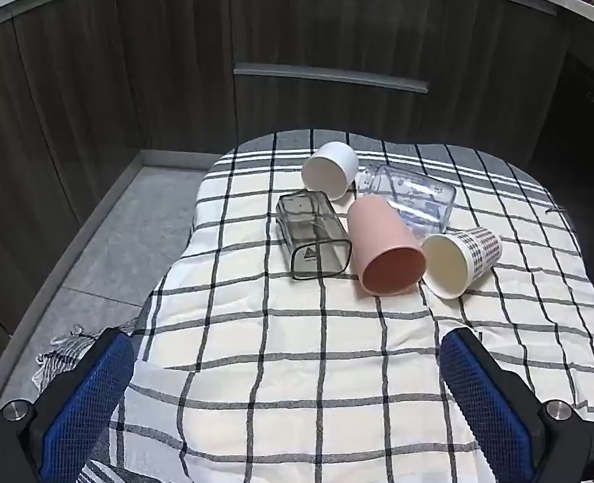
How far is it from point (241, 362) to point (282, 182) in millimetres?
287

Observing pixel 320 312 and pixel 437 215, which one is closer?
pixel 320 312

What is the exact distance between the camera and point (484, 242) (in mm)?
392

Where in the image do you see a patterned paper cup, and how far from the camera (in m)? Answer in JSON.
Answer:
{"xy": [464, 260], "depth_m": 0.363}

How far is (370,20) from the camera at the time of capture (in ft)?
2.938

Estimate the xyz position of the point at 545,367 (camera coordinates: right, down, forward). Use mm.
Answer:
(275, 142, 335)

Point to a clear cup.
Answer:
(414,195)

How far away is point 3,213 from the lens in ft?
2.201

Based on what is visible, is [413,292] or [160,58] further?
[160,58]

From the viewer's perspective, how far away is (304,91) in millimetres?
1080

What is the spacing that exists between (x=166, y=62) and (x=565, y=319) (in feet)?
3.975

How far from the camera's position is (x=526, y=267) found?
1.441 feet

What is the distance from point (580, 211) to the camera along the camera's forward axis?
0.769 metres

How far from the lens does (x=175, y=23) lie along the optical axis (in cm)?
95.8

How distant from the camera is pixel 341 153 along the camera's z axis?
49.6 centimetres

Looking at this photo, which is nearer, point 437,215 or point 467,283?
point 467,283

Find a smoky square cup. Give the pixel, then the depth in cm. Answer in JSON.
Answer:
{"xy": [313, 232], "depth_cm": 45.8}

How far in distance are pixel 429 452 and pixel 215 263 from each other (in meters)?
0.305

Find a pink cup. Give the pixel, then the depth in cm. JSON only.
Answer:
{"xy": [384, 247], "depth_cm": 36.7}

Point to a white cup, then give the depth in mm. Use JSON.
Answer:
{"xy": [332, 171], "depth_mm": 488}

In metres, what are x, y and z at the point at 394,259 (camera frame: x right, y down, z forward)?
(0.107, 0.020, 0.407)

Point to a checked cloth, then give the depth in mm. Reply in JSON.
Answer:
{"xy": [322, 361], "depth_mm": 349}

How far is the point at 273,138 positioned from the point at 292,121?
0.562 m
